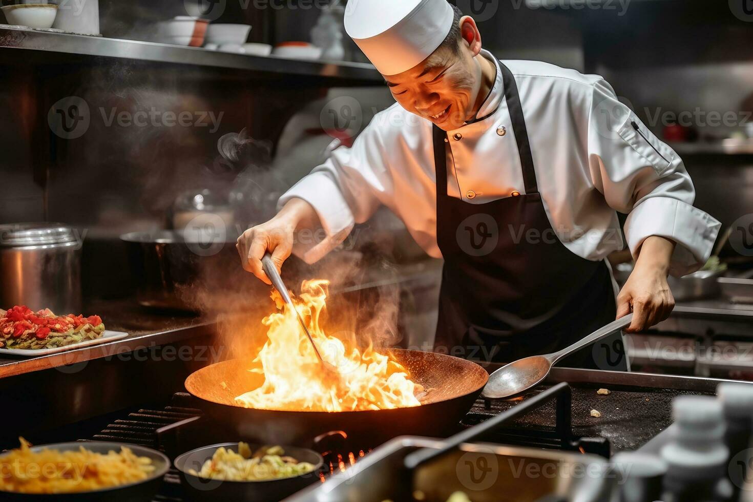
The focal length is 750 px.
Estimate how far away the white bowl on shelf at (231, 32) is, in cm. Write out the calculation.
Endpoints: (206, 34), (249, 34)
Actual size ≈ 16.6 cm
Size in pixels = 249 - 206 = 43 px
Distance = focal length * actual size / size in pixels = 750 * 16.6 / 43 = 289.5 cm
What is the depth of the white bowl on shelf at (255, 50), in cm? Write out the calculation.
Endpoints: (242, 47), (271, 50)
Actual size ≈ 12.1 cm
Size in pixels = sqrt((271 - 242)^2 + (50 - 47)^2) = 29 px
Distance = focal length * actual size / size in pixels = 750 * 12.1 / 29 = 312.9 cm
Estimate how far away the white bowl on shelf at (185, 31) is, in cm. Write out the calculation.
Endpoints: (157, 25), (206, 34)
Actual size ≈ 18.0 cm
Size in pixels = sqrt((206 - 157)^2 + (34 - 25)^2) = 50 px
Distance = focal length * actual size / size in pixels = 750 * 18.0 / 50 = 270.0 cm
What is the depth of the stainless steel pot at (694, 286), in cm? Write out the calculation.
Endpoints: (668, 282), (719, 276)
Actual size ≈ 24.7 cm
Size in pixels = sqrt((719 - 668)^2 + (282 - 276)^2) = 51 px
Distance = focal length * actual size / size in pixels = 750 * 24.7 / 51 = 363.2 cm
